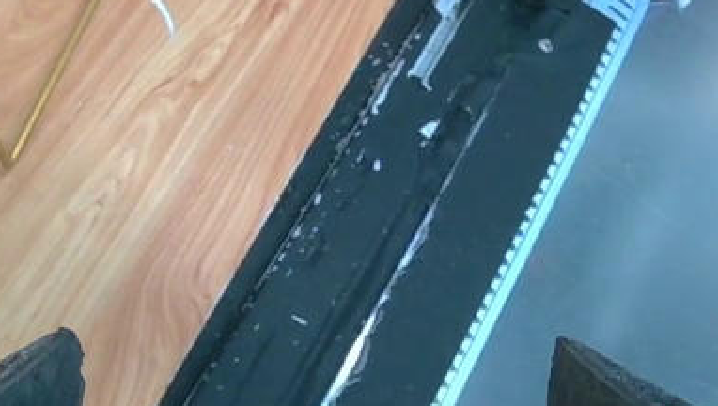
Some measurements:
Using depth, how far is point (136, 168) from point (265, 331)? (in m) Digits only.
0.113

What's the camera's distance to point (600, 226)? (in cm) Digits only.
52.5

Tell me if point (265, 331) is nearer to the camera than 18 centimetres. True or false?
false

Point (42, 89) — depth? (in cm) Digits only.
42.8

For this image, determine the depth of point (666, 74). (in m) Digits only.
0.579

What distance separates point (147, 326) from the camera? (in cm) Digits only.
41.5

